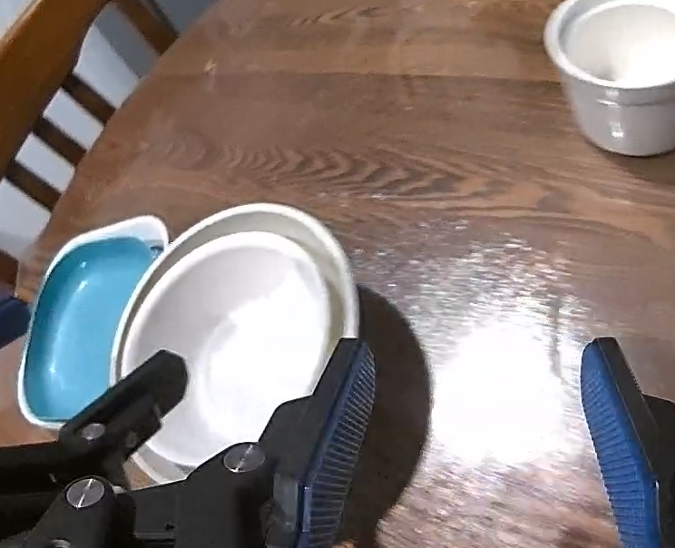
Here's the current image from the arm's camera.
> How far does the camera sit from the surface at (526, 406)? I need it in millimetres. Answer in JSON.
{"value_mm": 227}
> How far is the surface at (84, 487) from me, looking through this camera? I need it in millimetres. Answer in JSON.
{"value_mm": 82}
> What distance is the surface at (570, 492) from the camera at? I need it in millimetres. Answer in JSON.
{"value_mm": 202}
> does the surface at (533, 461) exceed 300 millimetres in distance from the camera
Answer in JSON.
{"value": false}
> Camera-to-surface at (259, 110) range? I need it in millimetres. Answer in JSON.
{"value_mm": 421}
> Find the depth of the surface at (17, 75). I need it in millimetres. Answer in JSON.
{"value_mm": 541}
